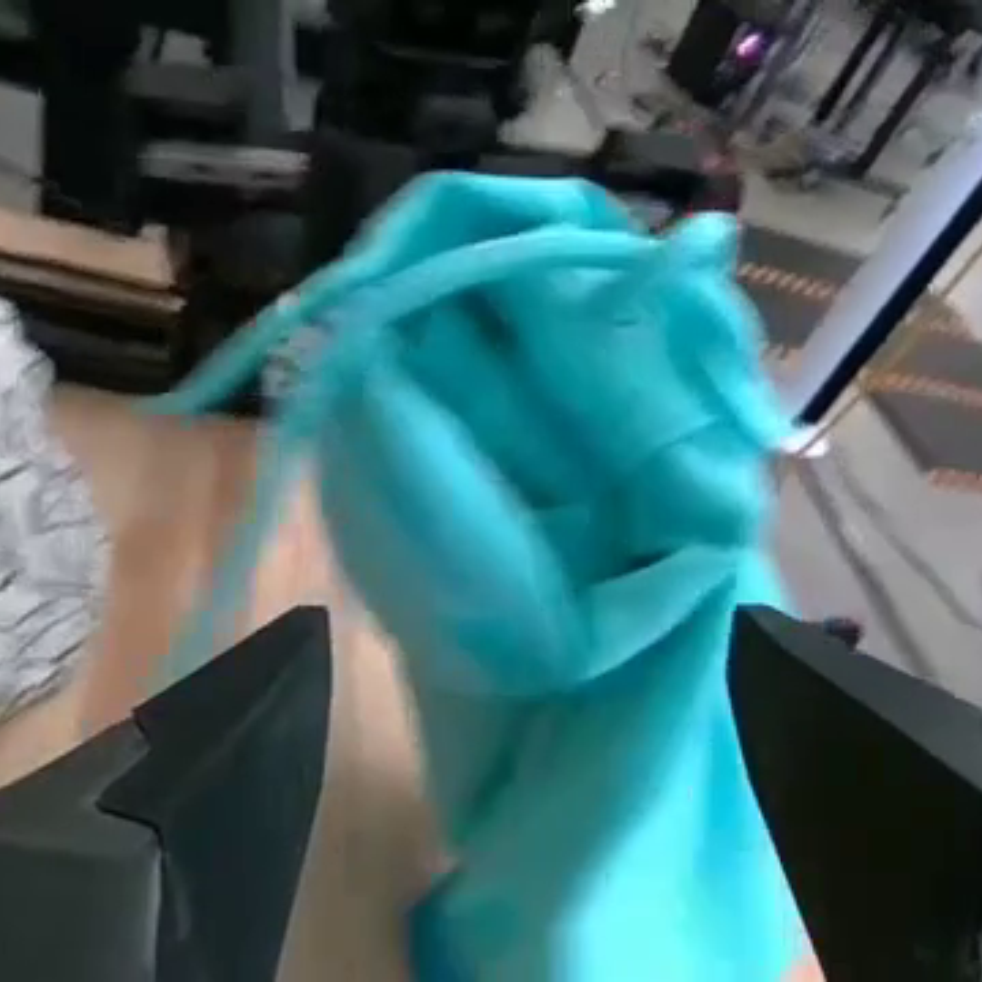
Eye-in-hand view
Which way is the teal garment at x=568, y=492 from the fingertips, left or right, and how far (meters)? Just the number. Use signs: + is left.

-0.013

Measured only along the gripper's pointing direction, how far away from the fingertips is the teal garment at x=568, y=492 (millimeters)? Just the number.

55

